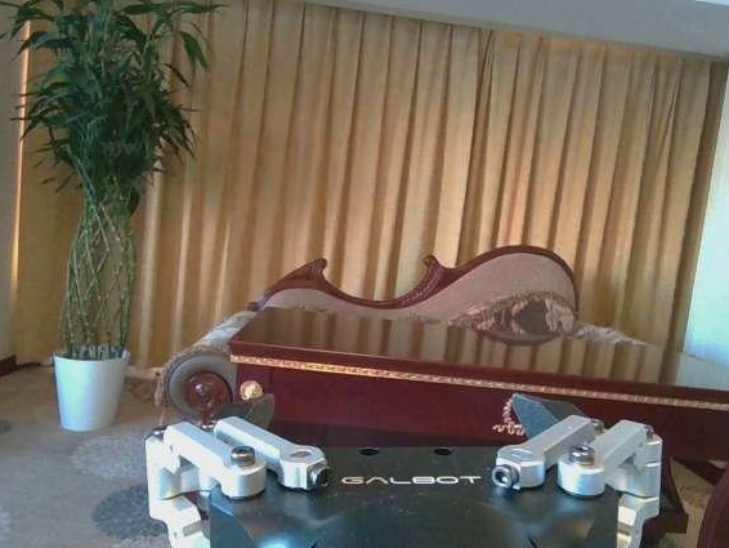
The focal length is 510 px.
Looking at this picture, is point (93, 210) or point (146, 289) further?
point (146, 289)

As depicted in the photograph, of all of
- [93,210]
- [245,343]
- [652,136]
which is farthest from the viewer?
[652,136]

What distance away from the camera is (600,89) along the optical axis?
3.168 m

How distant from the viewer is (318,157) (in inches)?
121.19

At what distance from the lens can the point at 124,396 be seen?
2786 mm

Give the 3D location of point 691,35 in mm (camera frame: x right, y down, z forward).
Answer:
(1731, -1263, 2684)

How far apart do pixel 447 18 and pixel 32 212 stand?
267.9cm

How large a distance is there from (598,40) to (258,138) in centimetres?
207.1

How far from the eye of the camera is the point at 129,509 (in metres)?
1.773

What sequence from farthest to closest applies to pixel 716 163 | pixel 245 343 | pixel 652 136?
pixel 652 136 → pixel 716 163 → pixel 245 343

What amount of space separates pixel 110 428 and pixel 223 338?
3.179 feet

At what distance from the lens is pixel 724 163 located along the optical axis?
8.878 feet

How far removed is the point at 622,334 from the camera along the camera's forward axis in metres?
2.225

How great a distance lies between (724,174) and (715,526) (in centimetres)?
223.1

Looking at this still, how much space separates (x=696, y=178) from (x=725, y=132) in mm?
543

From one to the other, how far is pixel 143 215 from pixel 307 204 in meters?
0.977

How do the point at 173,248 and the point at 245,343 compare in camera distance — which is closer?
the point at 245,343

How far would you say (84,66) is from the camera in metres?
2.197

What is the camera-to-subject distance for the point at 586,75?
3153 mm

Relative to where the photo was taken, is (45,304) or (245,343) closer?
(245,343)

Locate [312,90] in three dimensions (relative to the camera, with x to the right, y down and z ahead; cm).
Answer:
(-31.0, -108.9, 304.8)

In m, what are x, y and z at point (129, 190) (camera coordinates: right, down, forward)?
(-1.123, -0.399, 2.436)

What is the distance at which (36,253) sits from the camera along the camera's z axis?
3018mm
